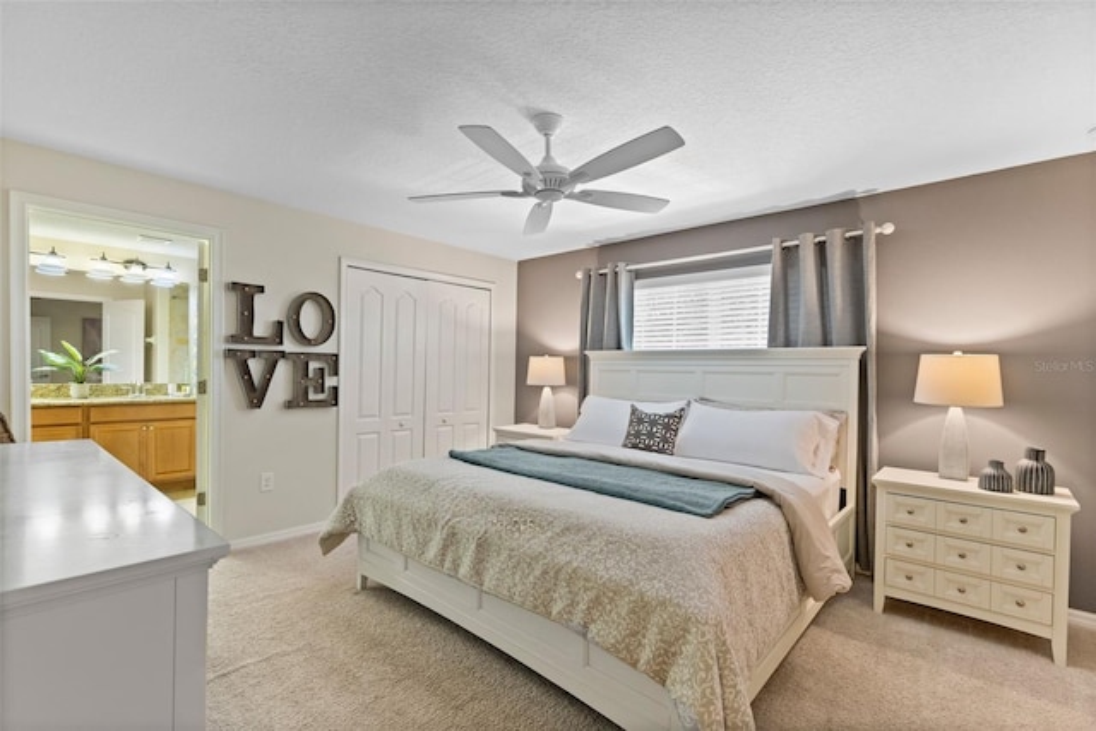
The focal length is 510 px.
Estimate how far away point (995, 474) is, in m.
2.471
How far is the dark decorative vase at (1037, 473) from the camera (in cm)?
242.2
